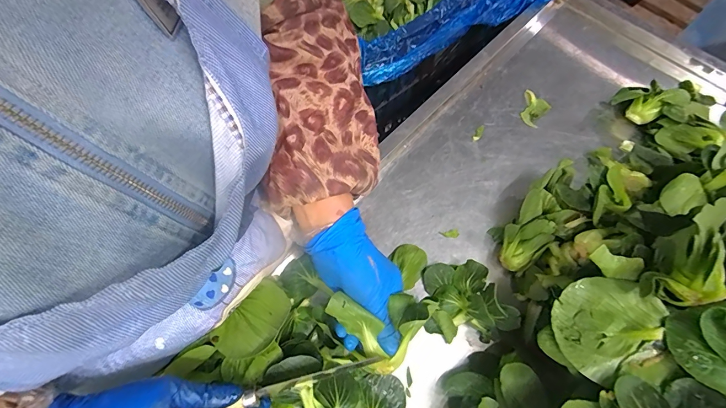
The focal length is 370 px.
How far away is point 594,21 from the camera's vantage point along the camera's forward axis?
563mm

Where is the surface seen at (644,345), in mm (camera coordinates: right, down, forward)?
(200, 101, 262)

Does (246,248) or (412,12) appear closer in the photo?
(246,248)

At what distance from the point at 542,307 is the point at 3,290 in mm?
414

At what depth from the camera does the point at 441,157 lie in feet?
1.532

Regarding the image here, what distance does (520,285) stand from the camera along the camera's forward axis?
0.396m

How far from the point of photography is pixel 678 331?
25.7 cm

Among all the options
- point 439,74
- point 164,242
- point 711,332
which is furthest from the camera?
point 439,74

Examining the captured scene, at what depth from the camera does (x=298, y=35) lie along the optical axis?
30.7 cm

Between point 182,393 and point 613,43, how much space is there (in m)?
0.704

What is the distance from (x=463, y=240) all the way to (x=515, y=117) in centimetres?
19.1

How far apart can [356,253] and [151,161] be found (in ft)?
0.585

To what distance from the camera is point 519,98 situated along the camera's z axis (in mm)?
501

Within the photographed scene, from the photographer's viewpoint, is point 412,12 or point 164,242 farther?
point 412,12

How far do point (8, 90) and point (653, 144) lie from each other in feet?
1.875

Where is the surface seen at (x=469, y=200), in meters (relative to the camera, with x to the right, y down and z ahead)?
(0.127, -0.004, 0.440)

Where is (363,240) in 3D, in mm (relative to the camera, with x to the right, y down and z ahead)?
(0, 31, 320)

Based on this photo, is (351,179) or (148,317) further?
(351,179)

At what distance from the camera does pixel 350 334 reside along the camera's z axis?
0.334m

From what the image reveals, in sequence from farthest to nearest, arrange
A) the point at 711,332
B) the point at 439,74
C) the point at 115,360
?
the point at 439,74, the point at 115,360, the point at 711,332

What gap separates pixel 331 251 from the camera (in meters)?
0.311

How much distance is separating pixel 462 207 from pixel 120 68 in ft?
1.198

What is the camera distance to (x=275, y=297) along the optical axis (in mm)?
331
